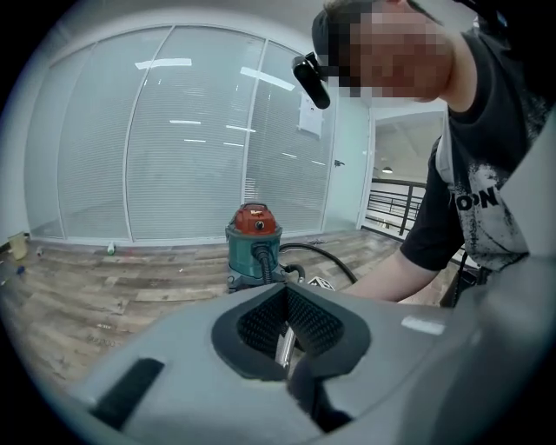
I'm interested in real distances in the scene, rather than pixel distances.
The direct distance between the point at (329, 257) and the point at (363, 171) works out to 5 ft.
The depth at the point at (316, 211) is 5 ft.
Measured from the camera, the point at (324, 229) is 6 ft away.
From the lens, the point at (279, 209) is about 5 ft away.
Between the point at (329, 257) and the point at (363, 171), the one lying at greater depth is the point at (363, 171).
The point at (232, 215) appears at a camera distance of 4 ft.
